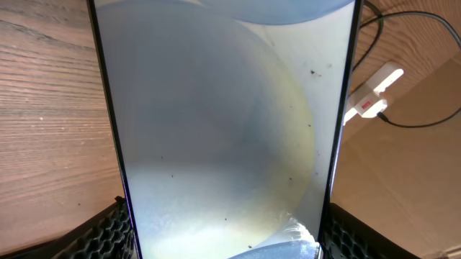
1. I need to point straight at the phone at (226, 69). How much left/right, how much up/down, in cm?
Left: 0.1 centimetres and up: 5.6 centimetres
2. Forward gap along the gripper's axis between gripper tips and the phone, in cm?
0.6 centimetres
